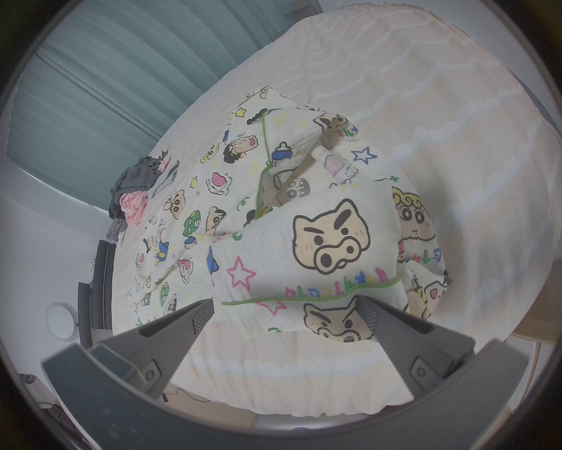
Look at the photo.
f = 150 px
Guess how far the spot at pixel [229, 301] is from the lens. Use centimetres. 12.2 cm
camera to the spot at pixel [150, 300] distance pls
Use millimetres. 231 mm
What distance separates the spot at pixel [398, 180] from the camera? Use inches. 4.0 in
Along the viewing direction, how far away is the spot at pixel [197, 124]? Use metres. 0.468 m
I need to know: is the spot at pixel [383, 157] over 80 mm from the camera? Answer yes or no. yes
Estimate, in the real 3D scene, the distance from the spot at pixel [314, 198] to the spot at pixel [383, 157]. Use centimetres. 9.5 cm
